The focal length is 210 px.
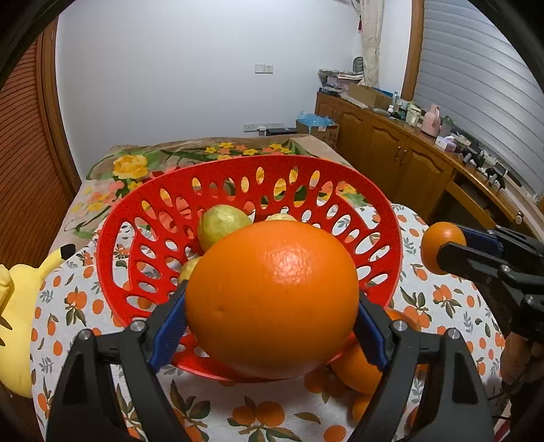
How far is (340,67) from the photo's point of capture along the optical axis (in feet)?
5.462

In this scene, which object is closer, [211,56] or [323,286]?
[323,286]

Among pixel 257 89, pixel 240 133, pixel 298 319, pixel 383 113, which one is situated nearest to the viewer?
pixel 298 319

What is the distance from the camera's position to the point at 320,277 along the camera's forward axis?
7.3 centimetres

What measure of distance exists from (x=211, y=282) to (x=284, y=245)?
0.032 m

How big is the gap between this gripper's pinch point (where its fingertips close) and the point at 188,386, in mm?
133

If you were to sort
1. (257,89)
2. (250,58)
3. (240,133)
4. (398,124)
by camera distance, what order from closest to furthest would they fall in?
1. (398,124)
2. (250,58)
3. (257,89)
4. (240,133)

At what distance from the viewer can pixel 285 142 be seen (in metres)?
1.207

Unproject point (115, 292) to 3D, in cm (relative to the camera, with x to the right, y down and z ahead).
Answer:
(-10.0, 4.3, 10.2)

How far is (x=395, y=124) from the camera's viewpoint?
1129mm

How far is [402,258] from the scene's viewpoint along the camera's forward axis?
0.434 feet

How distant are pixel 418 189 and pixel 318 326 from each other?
141.9 centimetres

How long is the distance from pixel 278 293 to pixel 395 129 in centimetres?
153.4

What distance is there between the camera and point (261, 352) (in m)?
0.064

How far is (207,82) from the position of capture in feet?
4.812

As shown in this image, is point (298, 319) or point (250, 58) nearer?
point (298, 319)

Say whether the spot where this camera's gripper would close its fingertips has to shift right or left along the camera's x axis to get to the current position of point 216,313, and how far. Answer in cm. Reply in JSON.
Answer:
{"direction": "left", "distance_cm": 2.0}

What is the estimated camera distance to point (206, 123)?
174.9 centimetres

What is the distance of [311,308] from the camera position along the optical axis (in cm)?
6.6

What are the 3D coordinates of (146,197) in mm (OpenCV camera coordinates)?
(-126, -29, 184)

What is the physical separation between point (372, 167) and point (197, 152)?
4.127ft

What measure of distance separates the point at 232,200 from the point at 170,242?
93 mm

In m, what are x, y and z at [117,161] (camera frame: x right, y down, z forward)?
(-0.808, -0.340, 0.844)

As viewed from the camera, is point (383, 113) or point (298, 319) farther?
point (383, 113)

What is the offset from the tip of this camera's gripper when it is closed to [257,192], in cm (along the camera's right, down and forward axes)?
(-1.7, -7.6, 13.1)

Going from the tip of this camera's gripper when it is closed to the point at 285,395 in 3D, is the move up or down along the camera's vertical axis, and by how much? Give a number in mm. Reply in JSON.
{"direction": "down", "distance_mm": 115}

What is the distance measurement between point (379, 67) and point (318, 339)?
228.7 centimetres
